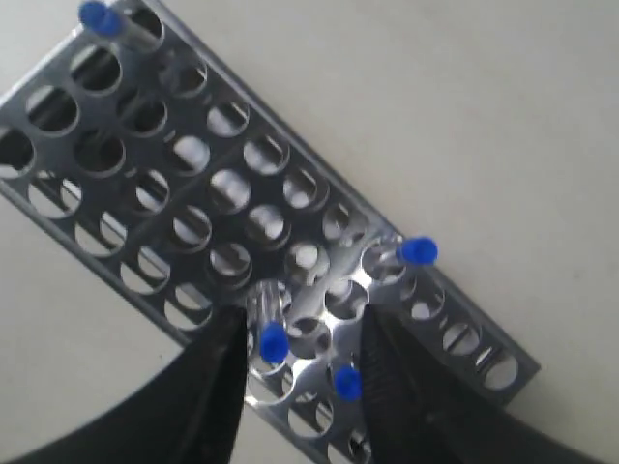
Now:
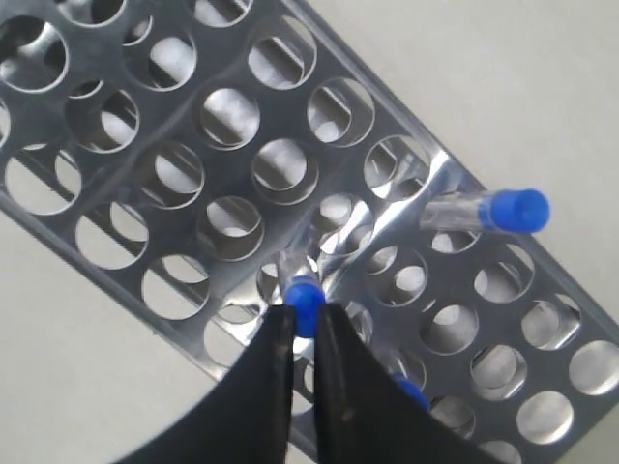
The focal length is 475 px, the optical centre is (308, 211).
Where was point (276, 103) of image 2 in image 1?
[262, 181]
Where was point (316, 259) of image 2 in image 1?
[287, 290]
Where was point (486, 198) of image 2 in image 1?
[399, 244]
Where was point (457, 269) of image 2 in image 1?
[389, 295]
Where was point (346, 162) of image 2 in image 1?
[310, 222]
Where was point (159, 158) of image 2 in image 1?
[180, 218]
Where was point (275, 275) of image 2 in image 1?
[257, 302]
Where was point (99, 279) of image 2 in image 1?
[134, 300]
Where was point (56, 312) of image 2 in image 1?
[78, 346]
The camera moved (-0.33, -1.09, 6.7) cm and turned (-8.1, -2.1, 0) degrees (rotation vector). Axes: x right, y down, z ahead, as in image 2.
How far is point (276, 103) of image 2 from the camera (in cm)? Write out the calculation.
Match in image 1: (262, 181)
Lens distortion: small
Corrected for the turn = (262, 181) rotated by (8.1, 2.1, 0) degrees = (279, 113)
Disparity in y = 113 - 103 = 10 px
Pixels from centre = 113 - 211 = -98 px
Depth = (focal length × move down - pixels from centre × move ahead) / disparity = (475 × (-1.09) - (-98) × 6.7) / 10 = (-517.75 - (-656.6)) / 10 = 138.85 / 10 = 13.9 cm
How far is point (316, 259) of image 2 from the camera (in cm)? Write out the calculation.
Match in image 1: (287, 290)
Lens distortion: small
Corrected for the turn = (287, 290) rotated by (8.1, 2.1, 0) degrees = (305, 222)
Disparity in y = 222 - 259 = -37 px
Pixels from centre = 222 - 211 = 11 px
Depth = (focal length × move down - pixels from centre × move ahead) / disparity = (475 × (-1.09) - 11 × 6.7) / (-37) = (-517.75 - 73.7) / (-37) = -591.45 / (-37) = 16.0 cm
